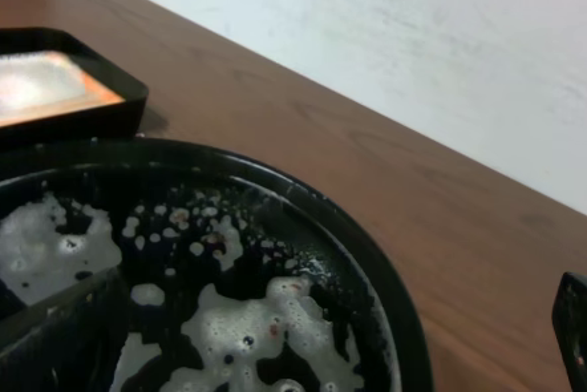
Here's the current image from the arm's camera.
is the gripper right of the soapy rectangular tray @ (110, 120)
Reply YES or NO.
YES

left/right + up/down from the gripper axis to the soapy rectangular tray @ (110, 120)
Shift 0.206 m to the left and 0.065 m down.

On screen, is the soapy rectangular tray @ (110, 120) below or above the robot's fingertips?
In the 2D image, the soapy rectangular tray @ (110, 120) is above the robot's fingertips.

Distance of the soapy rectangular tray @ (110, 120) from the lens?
0.389 m from the camera.

